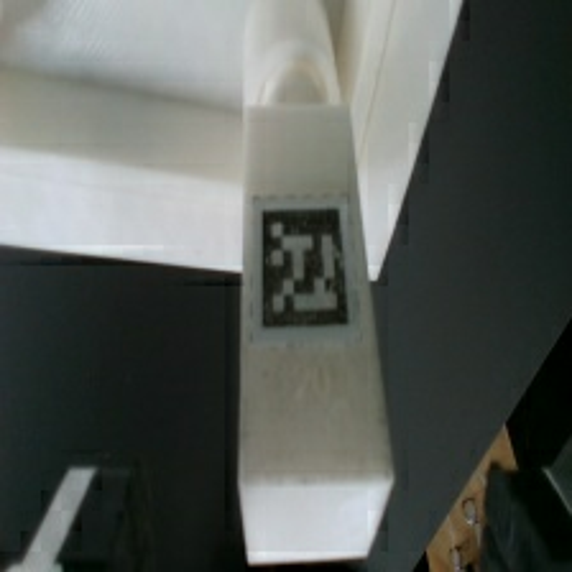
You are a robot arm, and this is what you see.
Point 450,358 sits 25.1 cm from the camera.
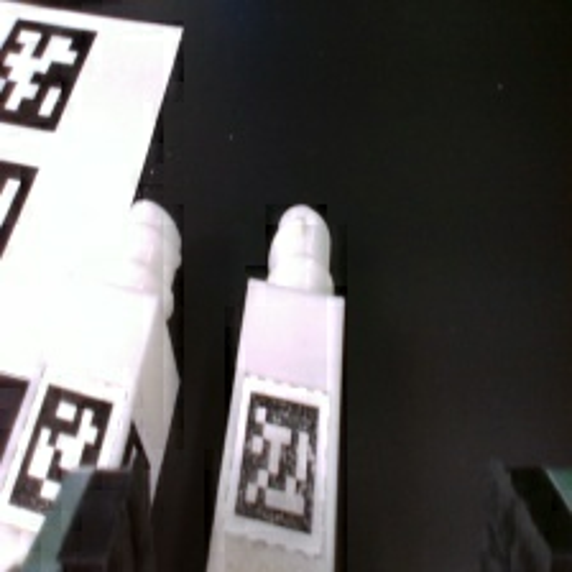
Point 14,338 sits 14.9 cm from the camera.
